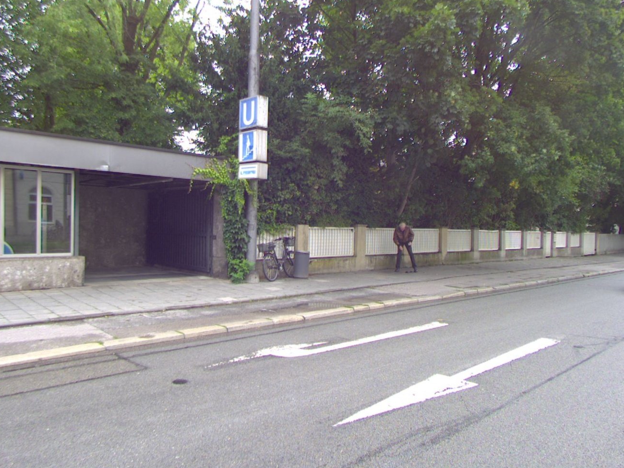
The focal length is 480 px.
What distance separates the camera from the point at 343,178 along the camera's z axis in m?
15.0

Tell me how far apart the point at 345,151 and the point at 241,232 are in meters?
4.61

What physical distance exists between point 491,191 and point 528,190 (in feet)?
23.1

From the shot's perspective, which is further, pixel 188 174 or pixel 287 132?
pixel 287 132

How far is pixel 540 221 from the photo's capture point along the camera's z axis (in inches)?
1283

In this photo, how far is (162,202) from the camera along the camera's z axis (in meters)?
14.0

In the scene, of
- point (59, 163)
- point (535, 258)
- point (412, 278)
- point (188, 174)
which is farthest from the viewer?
point (535, 258)

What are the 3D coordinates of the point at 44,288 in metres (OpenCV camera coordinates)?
(-5.40, 1.06, 9.12)

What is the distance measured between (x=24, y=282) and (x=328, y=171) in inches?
340

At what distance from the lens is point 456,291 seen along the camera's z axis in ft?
41.6

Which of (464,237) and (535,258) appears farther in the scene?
(535,258)

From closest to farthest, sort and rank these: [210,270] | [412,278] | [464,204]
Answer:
[210,270] → [412,278] → [464,204]

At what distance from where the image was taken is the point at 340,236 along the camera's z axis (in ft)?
50.8

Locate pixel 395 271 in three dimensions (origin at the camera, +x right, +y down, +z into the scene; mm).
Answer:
(2691, 1182, 16117)

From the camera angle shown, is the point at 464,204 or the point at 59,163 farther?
the point at 464,204

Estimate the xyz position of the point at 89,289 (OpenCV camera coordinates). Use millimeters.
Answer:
(-4612, 1111, 9436)

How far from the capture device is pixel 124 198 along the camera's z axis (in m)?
14.4

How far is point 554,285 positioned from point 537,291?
2.16 meters

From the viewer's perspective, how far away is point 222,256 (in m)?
12.1

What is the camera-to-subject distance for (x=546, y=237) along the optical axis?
28.3 meters

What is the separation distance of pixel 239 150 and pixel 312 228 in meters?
3.84

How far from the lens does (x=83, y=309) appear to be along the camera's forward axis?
753 cm

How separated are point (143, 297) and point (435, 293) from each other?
7.00 meters
